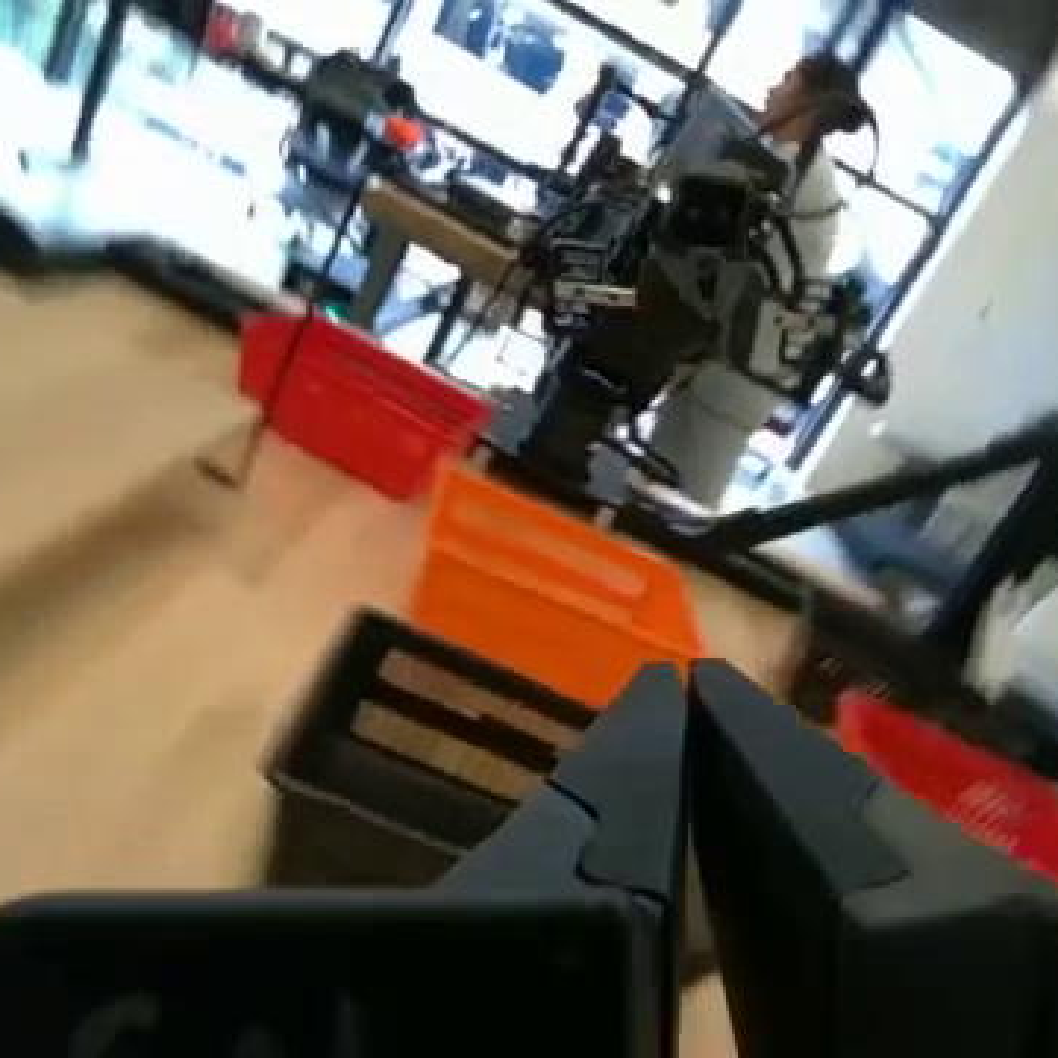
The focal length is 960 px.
In the real world, how wide is the red basket at pixel column 371, row 412? Report lengths in cm. Answer in JSON.
Answer:
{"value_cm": 13.8}
The orange basket at pixel column 595, row 618 or the black basket at pixel column 371, row 783, which one's closer? Answer in JSON.
Answer:
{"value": "black basket"}
What is the depth value of the red basket at pixel column 371, row 412? Report lengths in cm. Answer in JSON.
Answer:
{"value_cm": 59.2}
